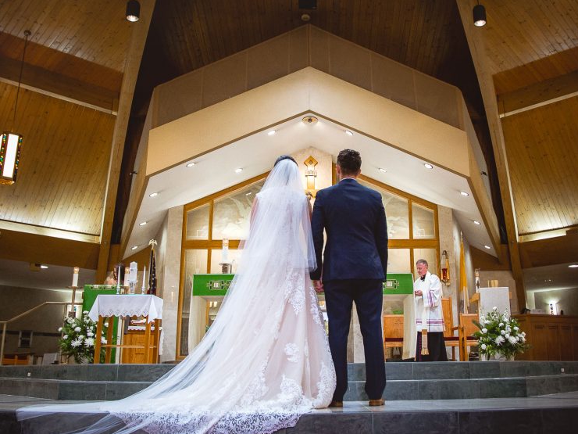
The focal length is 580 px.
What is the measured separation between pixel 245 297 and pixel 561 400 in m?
2.69

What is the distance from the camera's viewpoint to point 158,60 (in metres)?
12.2

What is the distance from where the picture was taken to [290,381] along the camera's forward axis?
3699 millimetres

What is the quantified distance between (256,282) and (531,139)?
904cm

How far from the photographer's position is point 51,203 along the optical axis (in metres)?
12.1

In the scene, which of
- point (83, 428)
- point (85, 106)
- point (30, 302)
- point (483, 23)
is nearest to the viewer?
point (83, 428)

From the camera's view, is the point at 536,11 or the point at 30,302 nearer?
the point at 536,11

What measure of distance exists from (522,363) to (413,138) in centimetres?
429

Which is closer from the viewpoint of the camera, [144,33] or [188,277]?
[144,33]

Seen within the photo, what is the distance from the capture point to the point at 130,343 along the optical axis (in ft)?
29.8

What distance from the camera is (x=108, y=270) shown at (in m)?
12.9

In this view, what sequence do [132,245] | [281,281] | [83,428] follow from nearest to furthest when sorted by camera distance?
1. [83,428]
2. [281,281]
3. [132,245]

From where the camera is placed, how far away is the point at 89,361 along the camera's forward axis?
8325 millimetres

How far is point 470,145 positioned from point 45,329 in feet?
43.9

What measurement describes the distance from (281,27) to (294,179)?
762 cm

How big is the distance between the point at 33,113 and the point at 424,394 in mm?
9010

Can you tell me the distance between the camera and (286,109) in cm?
1011

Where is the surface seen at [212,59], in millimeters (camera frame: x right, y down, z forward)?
(-1564, -3247, 11909)

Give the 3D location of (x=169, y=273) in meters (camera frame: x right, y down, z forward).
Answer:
(-2.48, 1.17, 12.09)

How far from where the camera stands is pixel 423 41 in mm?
11349

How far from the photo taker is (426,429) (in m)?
3.30

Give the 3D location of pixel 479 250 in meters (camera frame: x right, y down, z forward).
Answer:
(4.66, 0.82, 14.08)
